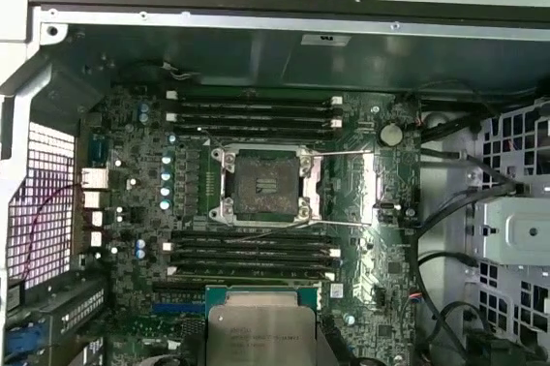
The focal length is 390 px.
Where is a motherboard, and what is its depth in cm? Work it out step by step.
Location: (217, 185)
Edge pixels: (81, 227), (407, 233)
Size in pixels = sqrt((407 - 81)**2 + (233 - 227)**2) = 326 px
Actual size ~ 29.6 cm
Depth = focal length * actual size / size in pixels = 390 * 29.6 / 326 = 35.4 cm
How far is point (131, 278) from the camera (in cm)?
35.4
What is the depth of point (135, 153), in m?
0.355
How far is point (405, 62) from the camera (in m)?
0.268
